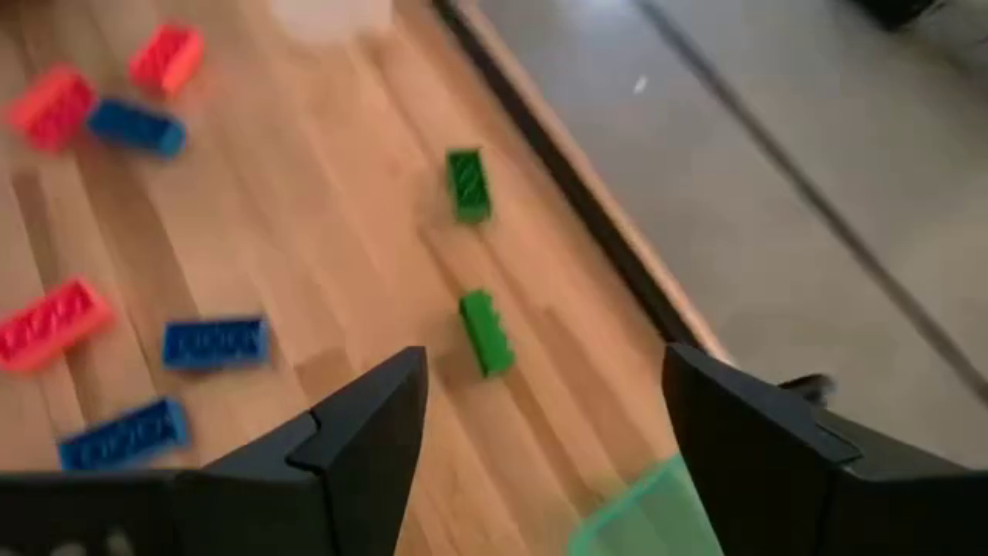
The arm sets a ruler down so it separates the green block @ x=482, y=318 from the blue block @ x=145, y=431. Which side of the ruler is the blue block @ x=145, y=431 on in the image, right or left?
a. left b. right
Answer: a.
If someone looks at a mirrored copy of this photo, which side, left or right, should they search for the blue block @ x=145, y=431?
a. left b. right
Answer: b.
